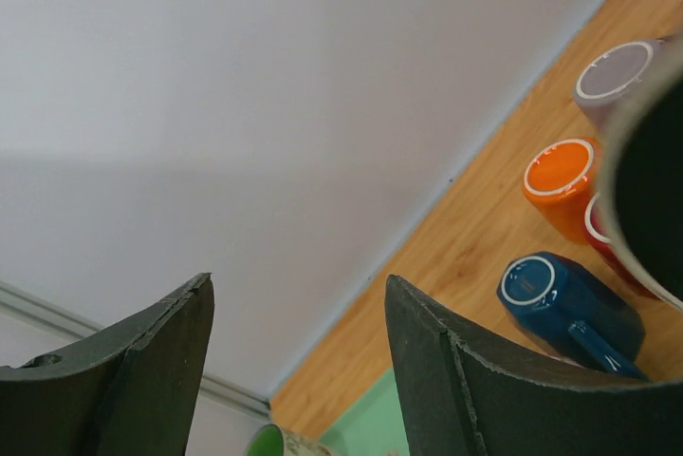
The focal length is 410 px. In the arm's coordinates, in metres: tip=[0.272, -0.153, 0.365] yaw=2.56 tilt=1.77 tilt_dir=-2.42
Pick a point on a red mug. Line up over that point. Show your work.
Red mug: at (592, 232)
Where the gripper would land: below the picture
Offset right in the picture ≈ 0.086 m
Offset up in the picture ≈ 0.179 m
Picture right, in the arm's axes = (cos(yaw), sin(yaw)) = (cos(2.56), sin(2.56)) = (-0.836, 0.549)
Picture up, in the arm's axes = (-sin(yaw), cos(yaw)) = (-0.549, -0.836)
Move = offset right × picture right + offset up × picture up = 0.086 × (-0.836, 0.549) + 0.179 × (-0.549, -0.836) = (-0.170, -0.102) m
Target = tip + move = (0.272, -0.153) + (-0.170, -0.102) = (0.102, -0.255) m
Distance to move = √((-0.170)² + (-0.102)²) = 0.198 m
Lined up before the move (within 0.02 m)? 0.198 ≥ 0.02, so no
